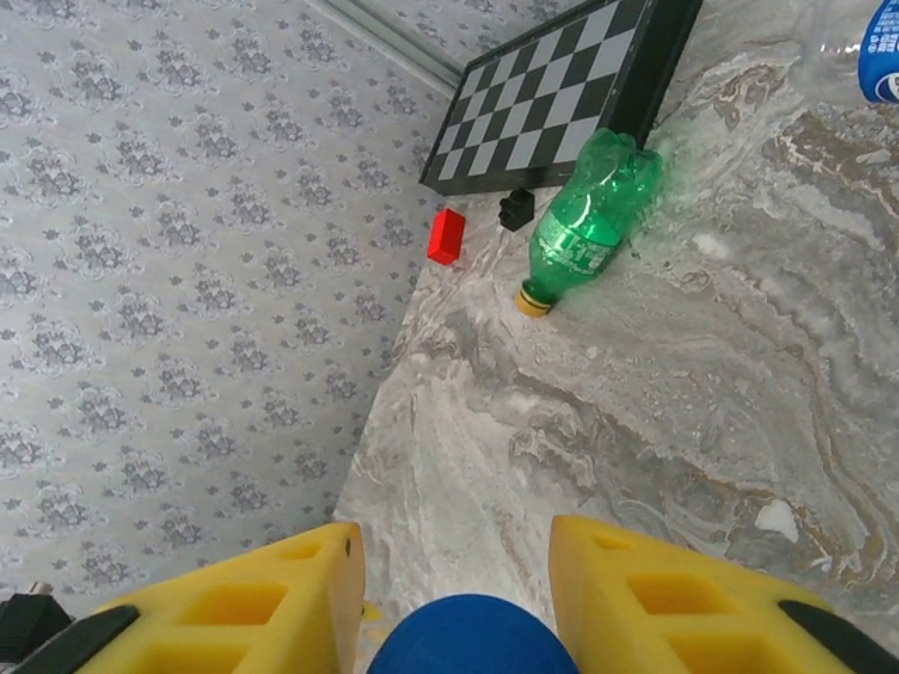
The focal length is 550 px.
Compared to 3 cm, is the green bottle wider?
yes
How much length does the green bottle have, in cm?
15.7
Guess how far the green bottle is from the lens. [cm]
40.0
